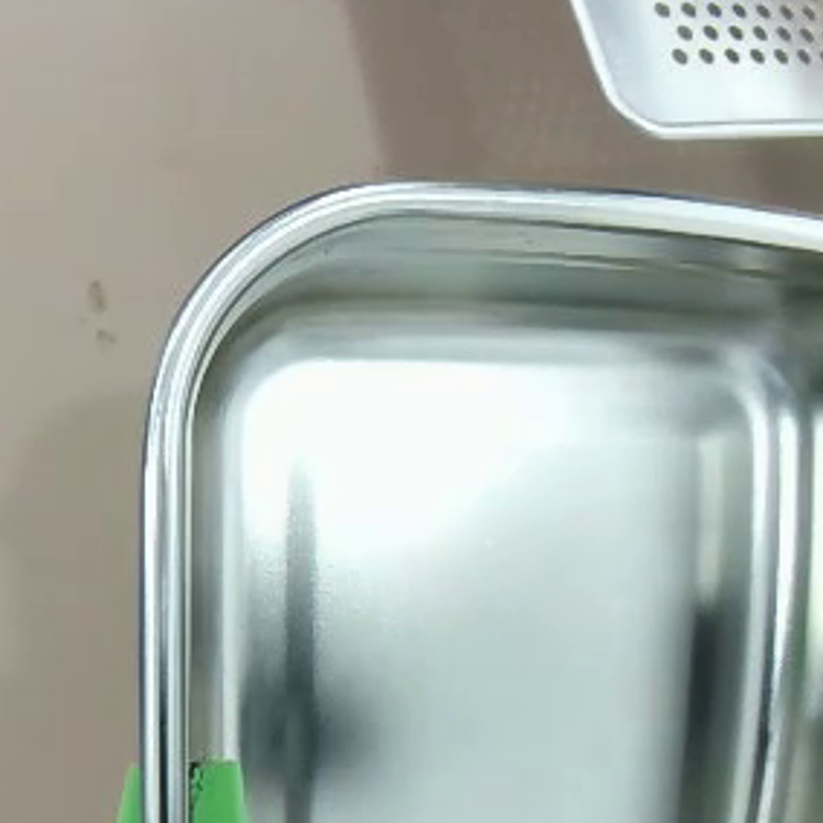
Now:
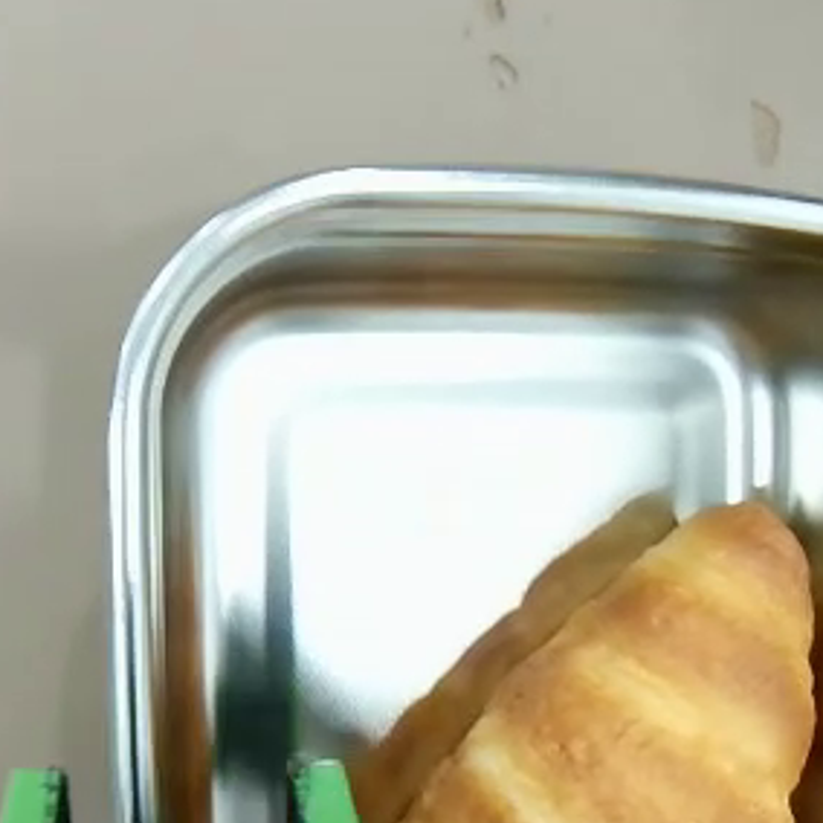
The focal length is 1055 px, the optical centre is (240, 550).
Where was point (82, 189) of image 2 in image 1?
out of view
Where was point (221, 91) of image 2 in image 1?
out of view
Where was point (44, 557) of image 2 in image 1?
out of view
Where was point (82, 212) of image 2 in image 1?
out of view
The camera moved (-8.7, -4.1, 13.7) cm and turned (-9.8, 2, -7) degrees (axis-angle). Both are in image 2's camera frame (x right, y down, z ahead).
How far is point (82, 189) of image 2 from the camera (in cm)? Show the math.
In image 1: out of view, so can't triangulate
Depth by eye: about 16.7 cm
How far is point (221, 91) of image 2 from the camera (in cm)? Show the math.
In image 1: out of view, so can't triangulate
Depth by eye: about 16.6 cm
